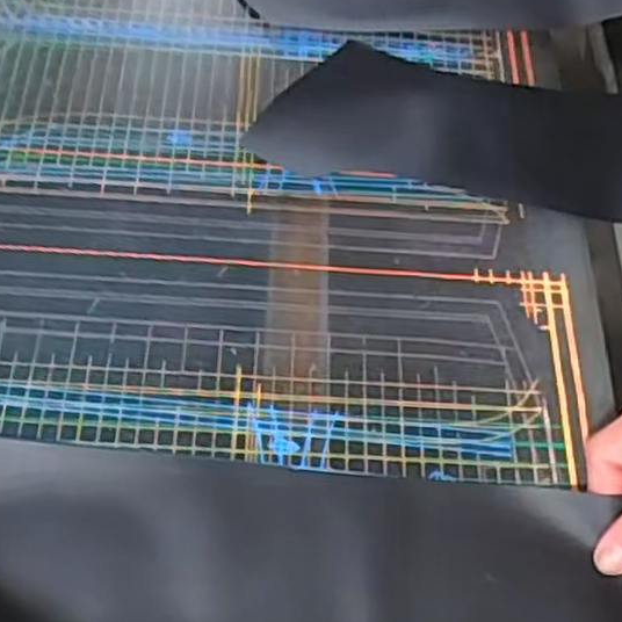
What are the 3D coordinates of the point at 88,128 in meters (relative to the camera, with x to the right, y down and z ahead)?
(-0.143, -0.118, 0.514)

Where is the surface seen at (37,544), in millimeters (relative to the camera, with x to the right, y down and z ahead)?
(-132, 112, 390)

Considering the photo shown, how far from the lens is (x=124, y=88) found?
524mm

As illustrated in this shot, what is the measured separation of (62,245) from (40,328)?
0.056 metres

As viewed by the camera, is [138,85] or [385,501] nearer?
[385,501]

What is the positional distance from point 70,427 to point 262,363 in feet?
0.353

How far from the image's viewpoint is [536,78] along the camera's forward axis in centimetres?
59.5

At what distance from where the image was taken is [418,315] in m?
0.473

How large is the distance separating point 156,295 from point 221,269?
41 mm

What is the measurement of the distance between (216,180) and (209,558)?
0.229 metres

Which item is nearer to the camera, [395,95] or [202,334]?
[202,334]

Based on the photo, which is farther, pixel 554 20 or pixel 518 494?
pixel 554 20

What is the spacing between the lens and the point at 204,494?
409 mm

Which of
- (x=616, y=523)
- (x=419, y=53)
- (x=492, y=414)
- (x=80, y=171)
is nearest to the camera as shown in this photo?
(x=616, y=523)

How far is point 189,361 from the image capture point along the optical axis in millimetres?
447

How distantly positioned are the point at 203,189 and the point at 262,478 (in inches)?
7.32

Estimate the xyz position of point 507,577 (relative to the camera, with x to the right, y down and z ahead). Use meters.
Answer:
(0.096, 0.130, 0.405)

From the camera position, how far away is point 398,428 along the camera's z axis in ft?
1.444

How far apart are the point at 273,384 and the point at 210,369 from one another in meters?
0.035

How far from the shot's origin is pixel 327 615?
0.391 m

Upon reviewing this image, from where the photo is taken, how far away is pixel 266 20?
0.567 m

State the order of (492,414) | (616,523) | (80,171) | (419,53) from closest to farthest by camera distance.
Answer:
(616,523), (492,414), (80,171), (419,53)

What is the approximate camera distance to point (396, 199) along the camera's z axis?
0.509 meters
